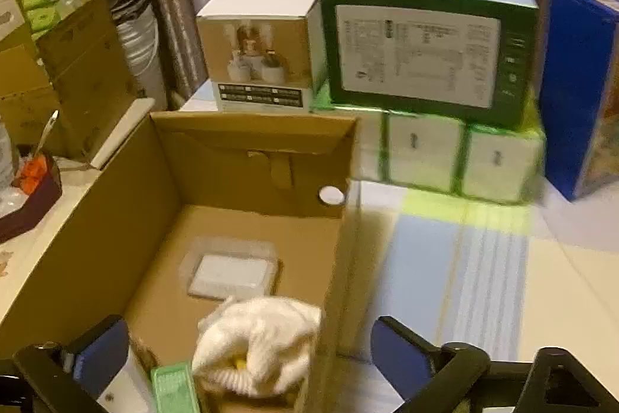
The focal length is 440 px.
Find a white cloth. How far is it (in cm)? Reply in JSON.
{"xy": [272, 331], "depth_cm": 29.4}
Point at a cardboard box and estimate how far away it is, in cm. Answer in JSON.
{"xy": [429, 23], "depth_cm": 33.9}
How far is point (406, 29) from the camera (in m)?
0.353
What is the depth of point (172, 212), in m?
0.494
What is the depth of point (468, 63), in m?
0.348
